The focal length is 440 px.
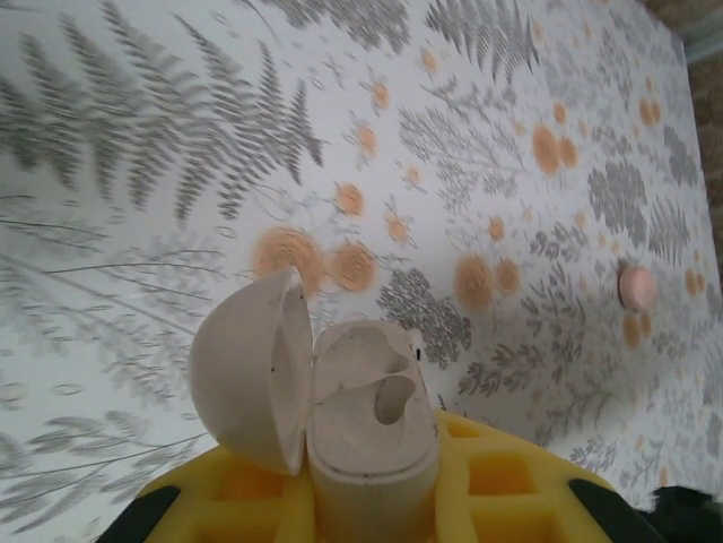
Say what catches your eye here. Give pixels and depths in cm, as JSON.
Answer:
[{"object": "white charging case", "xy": [373, 436], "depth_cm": 6.5}]

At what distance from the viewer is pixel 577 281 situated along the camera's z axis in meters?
0.410

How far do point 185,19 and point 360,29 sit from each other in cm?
11.4

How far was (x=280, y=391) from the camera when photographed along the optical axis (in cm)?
6.2

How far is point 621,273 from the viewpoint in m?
0.465

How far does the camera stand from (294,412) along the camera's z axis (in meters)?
0.066

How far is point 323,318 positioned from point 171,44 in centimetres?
15.2

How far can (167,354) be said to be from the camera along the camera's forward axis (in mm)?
188

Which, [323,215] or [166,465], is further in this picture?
[323,215]

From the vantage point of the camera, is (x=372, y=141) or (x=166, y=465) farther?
(x=372, y=141)

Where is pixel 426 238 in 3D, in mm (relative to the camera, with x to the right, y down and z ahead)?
(41, -23, 293)

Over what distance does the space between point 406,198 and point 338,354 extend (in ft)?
0.701

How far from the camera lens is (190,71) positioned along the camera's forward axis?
8.22 inches

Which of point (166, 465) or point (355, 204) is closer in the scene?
point (166, 465)

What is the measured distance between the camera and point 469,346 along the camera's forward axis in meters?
0.305

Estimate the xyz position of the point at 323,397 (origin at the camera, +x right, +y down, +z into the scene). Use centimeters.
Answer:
(-0.7, 2.0, 7.1)

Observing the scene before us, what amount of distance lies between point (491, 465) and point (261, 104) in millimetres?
213

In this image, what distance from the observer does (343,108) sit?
0.263m
